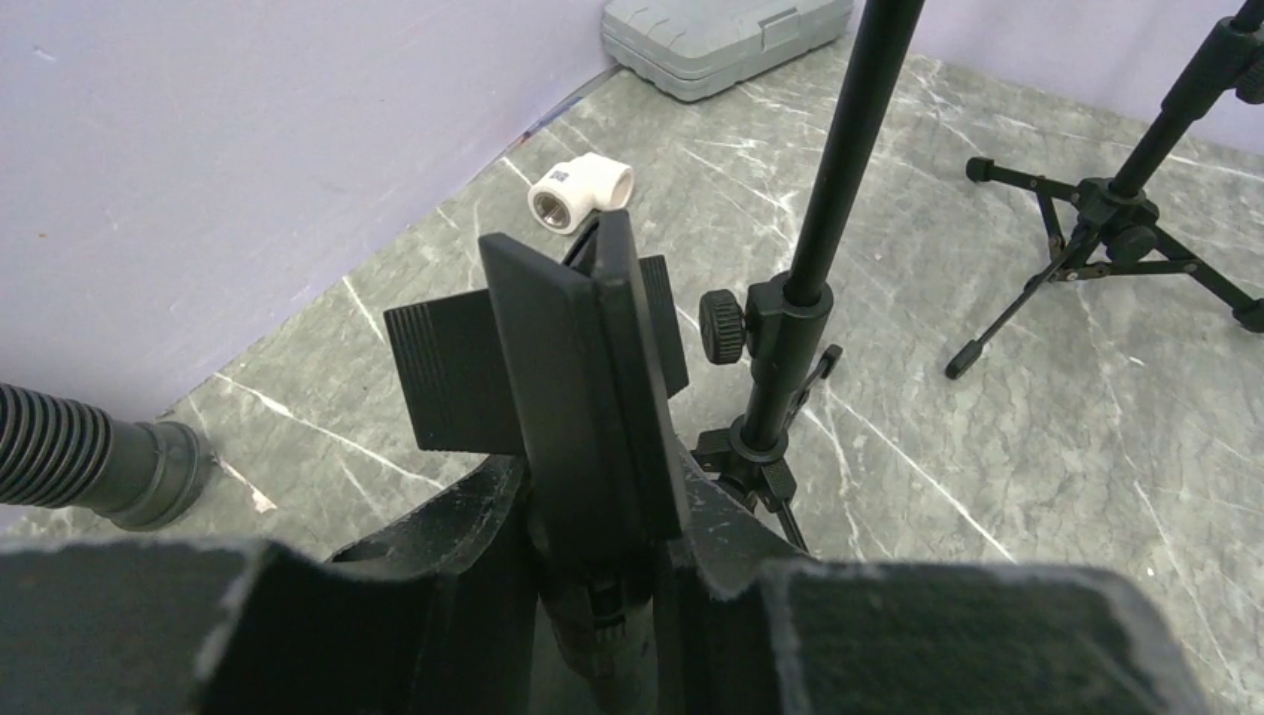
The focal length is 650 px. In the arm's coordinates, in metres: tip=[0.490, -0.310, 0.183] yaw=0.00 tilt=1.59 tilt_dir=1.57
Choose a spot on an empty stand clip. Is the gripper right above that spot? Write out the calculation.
Empty stand clip: at (574, 350)
Spot straight below the gripper: (630, 647)
Error right in the picture ~ 0.001 m
Error up in the picture ~ -0.027 m (measured parallel to the ground, though from here the point appears above the landing spot)
Picture right, in the arm's axes = (cos(yaw), sin(yaw)) = (cos(0.00), sin(0.00)) = (1.000, 0.000)
Picture up, in the arm's axes = (-sin(yaw), cos(yaw)) = (0.000, 1.000)
Move = error right * picture right + error up * picture up = 0.001 * (1.000, 0.000) + (-0.027) * (0.000, 1.000) = (0.001, -0.027) m
Target = tip + move = (0.490, -0.310) + (0.001, -0.027) = (0.491, -0.337) m
Length of the move = sqrt(0.001**2 + (-0.027)**2) = 0.027 m
Lined up (within 0.02 m)? 0.027 >= 0.02, so no
